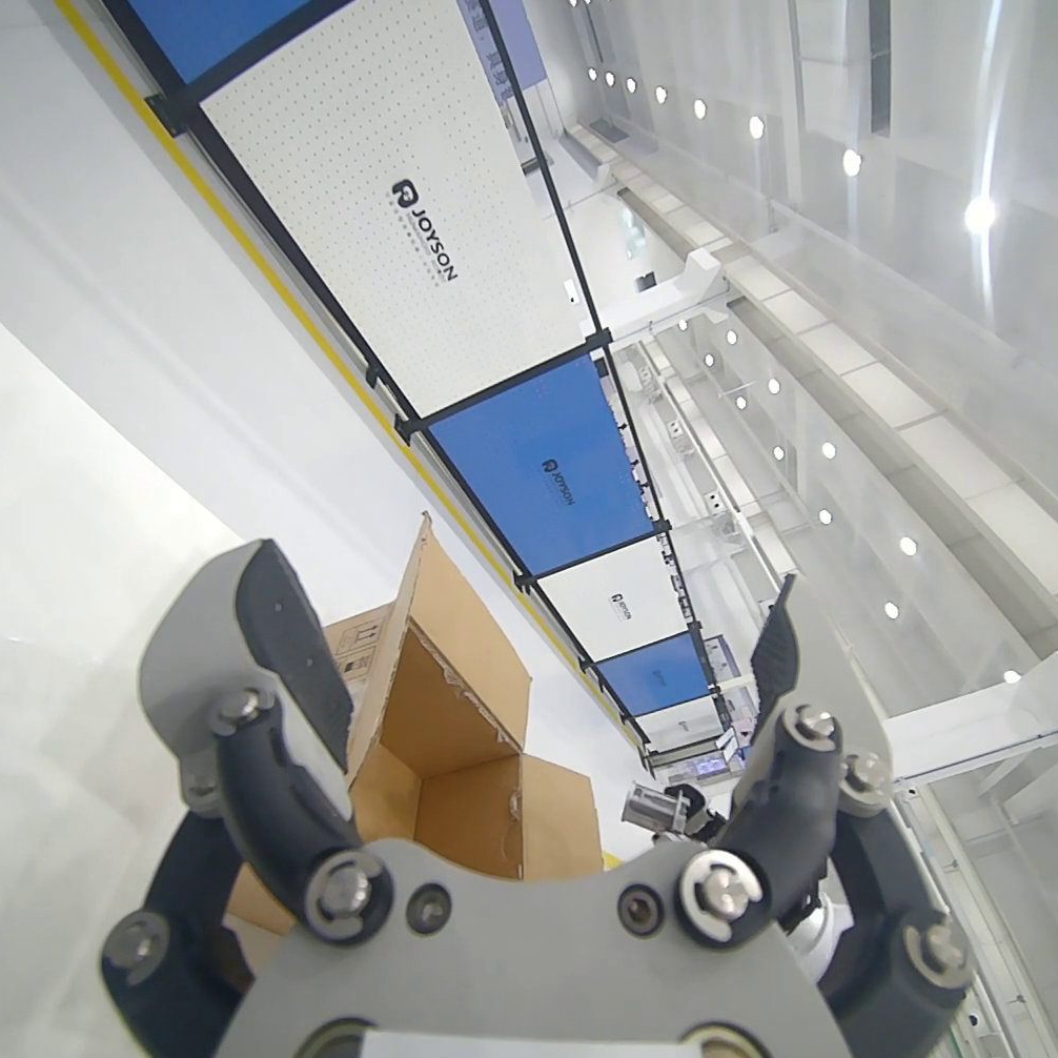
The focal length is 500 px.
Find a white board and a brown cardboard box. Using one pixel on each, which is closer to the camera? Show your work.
White board: pixel (451, 283), depth ≈ 216.4 cm
Brown cardboard box: pixel (442, 773), depth ≈ 67.4 cm
Comparison: 67.4 < 216.4
Closer: brown cardboard box
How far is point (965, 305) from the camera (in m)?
4.343
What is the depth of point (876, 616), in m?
6.348
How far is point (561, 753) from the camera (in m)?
3.272
